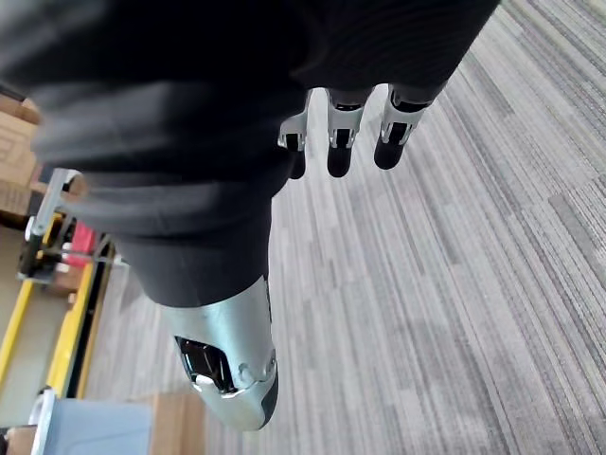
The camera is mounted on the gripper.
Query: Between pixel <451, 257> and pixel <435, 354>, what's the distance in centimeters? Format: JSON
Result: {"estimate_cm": 20.5}
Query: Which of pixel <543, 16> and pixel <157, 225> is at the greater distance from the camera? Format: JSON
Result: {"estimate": "pixel <543, 16>"}
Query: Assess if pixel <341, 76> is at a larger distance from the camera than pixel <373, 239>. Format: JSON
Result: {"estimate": false}
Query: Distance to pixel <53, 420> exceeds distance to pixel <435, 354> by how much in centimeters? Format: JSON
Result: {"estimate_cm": 21.1}
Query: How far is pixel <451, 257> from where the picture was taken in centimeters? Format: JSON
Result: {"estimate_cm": 62.4}
